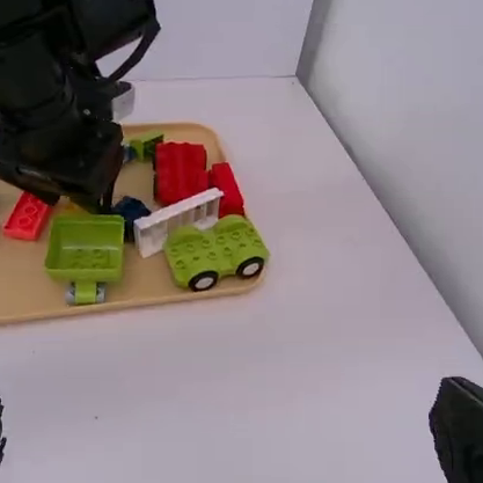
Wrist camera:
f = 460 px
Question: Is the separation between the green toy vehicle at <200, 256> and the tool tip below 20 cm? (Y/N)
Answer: N

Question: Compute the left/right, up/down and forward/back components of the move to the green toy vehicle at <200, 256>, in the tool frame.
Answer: left: 1.7 cm, down: 12.9 cm, forward: 30.9 cm

